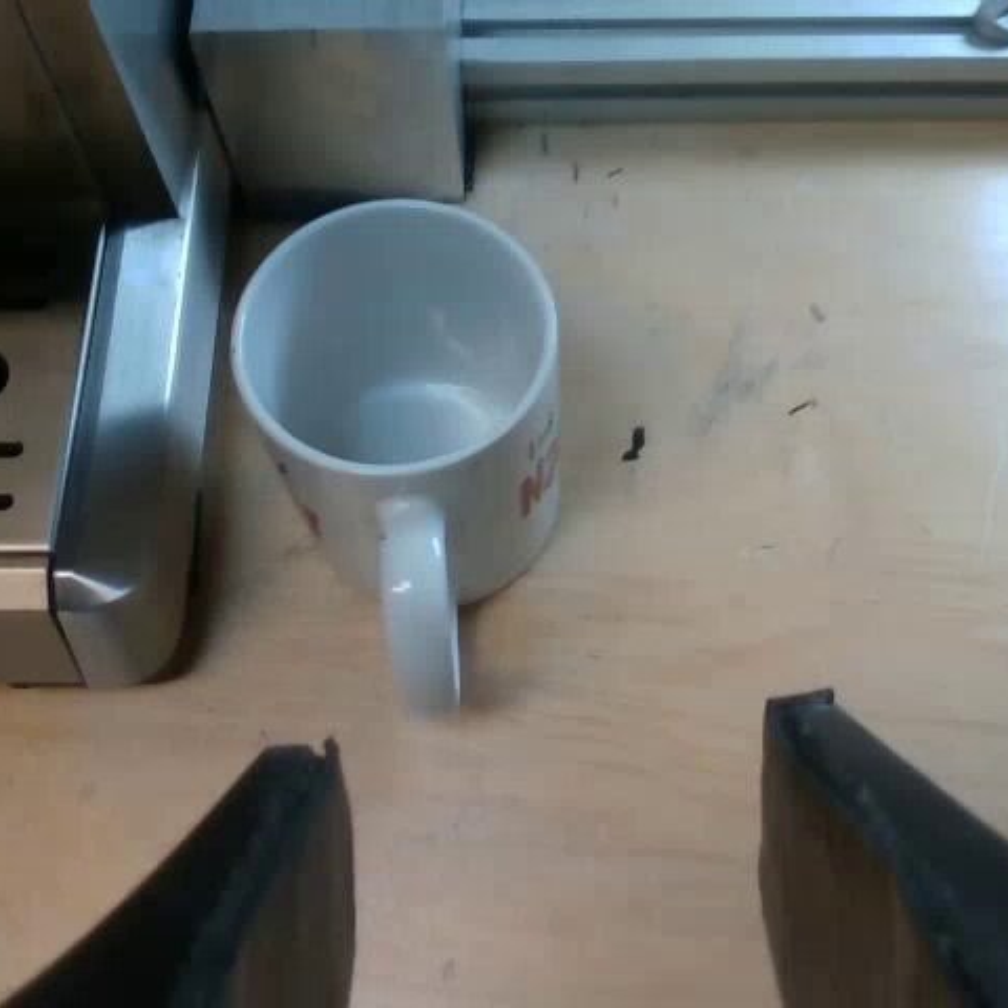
Q1. Can you tell how far the grey metal block at (337, 95) is from the camera? No need to be exact. Answer in a sentence.
A1. The distance between the lens and the grey metal block at (337, 95) is 16 inches.

Q2. Can you tell how far the white mug is from the camera? No need to be exact. Answer in a sentence.
A2. The distance between the lens and the white mug is 15 inches.

Q3. Width of the white mug please. No need to be exact. Answer in a sentence.
A3. A grasp on the white mug requires a jaw opening of about 3 inches.

Q4. How long is the white mug at its longest point? No need to be exact. Answer in a sentence.
A4. Taking its longest dimension, the white mug measures about 5 inches.

